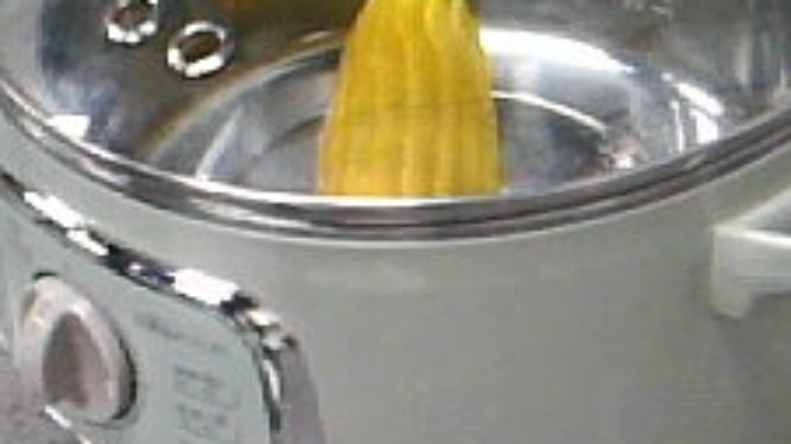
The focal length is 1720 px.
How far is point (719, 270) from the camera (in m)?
0.372
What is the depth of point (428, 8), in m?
0.504
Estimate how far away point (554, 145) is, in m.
0.511
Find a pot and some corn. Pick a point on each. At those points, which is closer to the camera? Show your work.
Pot: at (523, 379), depth: about 38.1 cm
Corn: at (414, 99), depth: about 46.4 cm
Comparison: 38.1 < 46.4
Answer: pot
